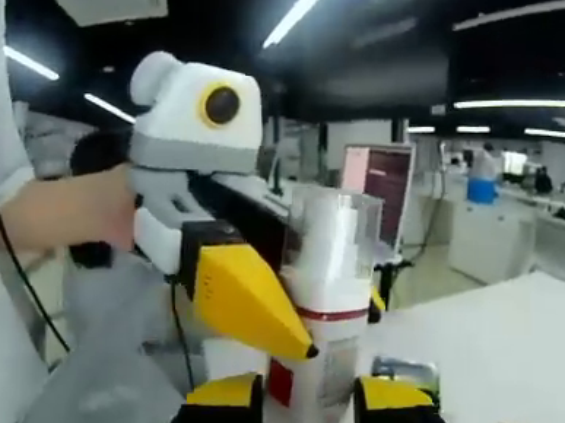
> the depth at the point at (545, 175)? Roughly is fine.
148 inches
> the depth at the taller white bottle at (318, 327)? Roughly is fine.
4 inches
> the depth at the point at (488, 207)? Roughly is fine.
95 inches
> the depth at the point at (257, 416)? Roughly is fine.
3 inches
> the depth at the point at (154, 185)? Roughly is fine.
6 inches
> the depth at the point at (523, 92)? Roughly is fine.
135 inches
